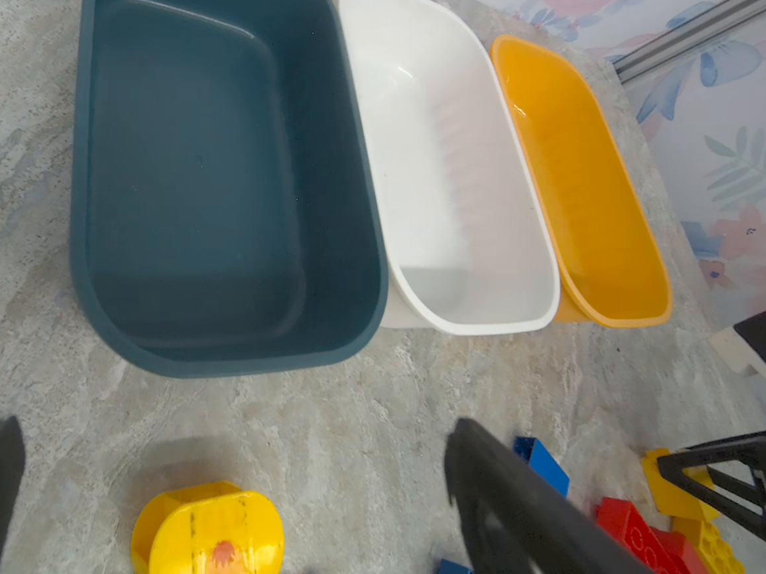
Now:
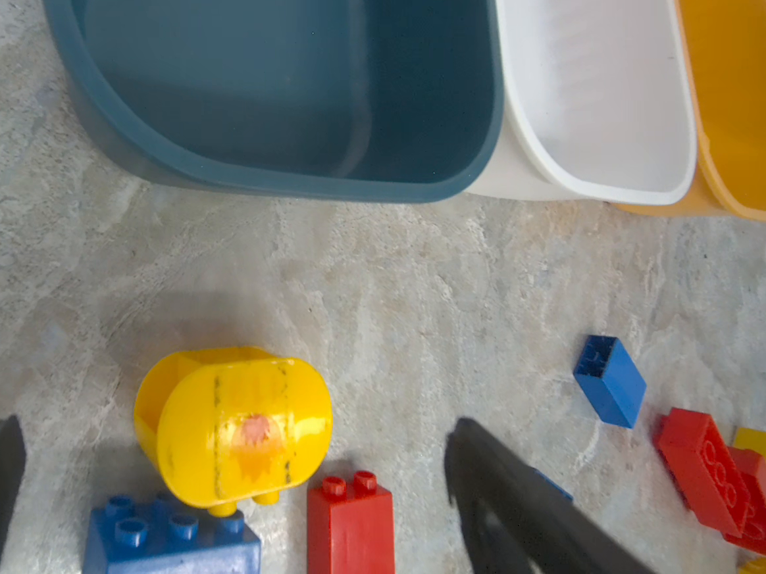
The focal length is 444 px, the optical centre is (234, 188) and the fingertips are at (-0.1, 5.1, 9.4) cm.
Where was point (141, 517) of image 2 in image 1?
out of view
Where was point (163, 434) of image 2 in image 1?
[153, 565]
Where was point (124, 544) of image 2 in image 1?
out of view
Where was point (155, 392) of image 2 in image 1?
[147, 529]
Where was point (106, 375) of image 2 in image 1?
[108, 518]
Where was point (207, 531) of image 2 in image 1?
out of view
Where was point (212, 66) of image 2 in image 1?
[182, 257]
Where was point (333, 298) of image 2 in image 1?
[287, 430]
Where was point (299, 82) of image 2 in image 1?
[249, 257]
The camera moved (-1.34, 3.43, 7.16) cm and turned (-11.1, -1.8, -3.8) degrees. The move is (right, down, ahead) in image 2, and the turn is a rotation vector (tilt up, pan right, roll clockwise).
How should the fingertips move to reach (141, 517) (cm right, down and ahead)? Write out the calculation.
In image 1: out of view, so can't triangulate
Depth ≈ 14.5 cm
Right of the camera ≈ -3.0 cm
Down from the camera ≈ 10.1 cm
From the fingertips = (right, down, depth) - fingertips = (-3.0, 10.1, 14.5) - (-0.1, 5.1, 9.4) = (-2.9, 5.0, 5.1) cm
Would the fingertips close on that exact spot? no
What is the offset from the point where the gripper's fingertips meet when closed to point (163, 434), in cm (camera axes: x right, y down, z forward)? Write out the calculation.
In image 1: (153, 565)
Lens distortion: small
With the camera's turn undone = (153, 565) rotated by (11.1, 1.8, 3.8) degrees = (158, 430)
Shift in x = 158 - 163 = -5 px, too small to triangulate
Depth ≈ 13.2 cm
Right of the camera ≈ -2.1 cm
Down from the camera ≈ 6.9 cm
From the fingertips = (right, down, depth) - fingertips = (-2.1, 6.9, 13.2) - (-0.1, 5.1, 9.4) = (-2.0, 1.8, 3.8) cm
Would the fingertips close on that exact spot? no
